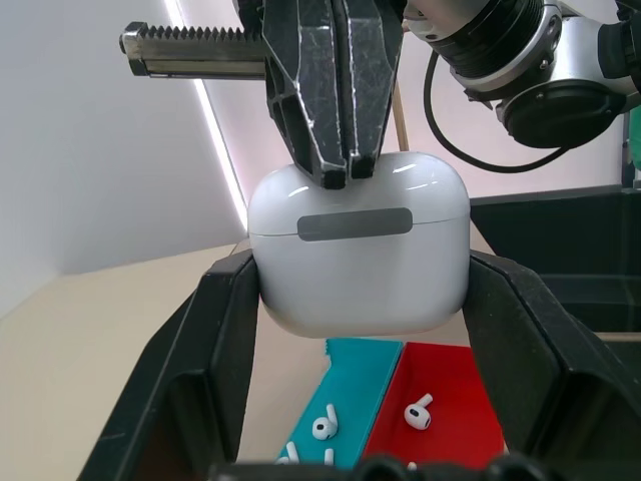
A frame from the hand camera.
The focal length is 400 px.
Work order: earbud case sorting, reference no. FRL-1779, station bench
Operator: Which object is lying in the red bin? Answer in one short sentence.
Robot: A white earbud is lying in the red bin.
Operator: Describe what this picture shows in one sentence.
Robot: A robot gripper holds a white earbud case while another black gripper touches its top, with white earbuds in teal and red bins below.
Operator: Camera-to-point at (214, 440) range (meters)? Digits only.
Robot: 0.067
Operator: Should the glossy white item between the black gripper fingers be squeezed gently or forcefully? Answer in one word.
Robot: Gently
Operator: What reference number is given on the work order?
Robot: FRL-1779
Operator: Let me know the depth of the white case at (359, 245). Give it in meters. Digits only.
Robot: 0.087
